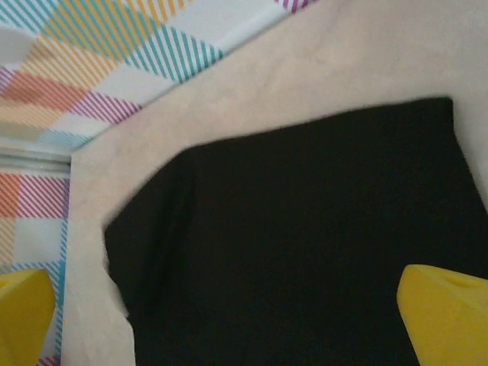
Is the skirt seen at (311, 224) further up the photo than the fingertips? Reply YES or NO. YES.
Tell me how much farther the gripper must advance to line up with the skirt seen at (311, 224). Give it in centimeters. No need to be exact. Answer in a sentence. The remaining forward travel before the fingers are even with the skirt seen at (311, 224) is 15 cm.
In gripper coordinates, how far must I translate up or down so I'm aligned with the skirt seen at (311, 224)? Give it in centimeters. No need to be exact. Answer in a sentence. In the gripper's own frame, the vertical correction needed to align with the skirt seen at (311, 224) is 9 cm down.
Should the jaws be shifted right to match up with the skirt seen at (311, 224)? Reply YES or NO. YES.
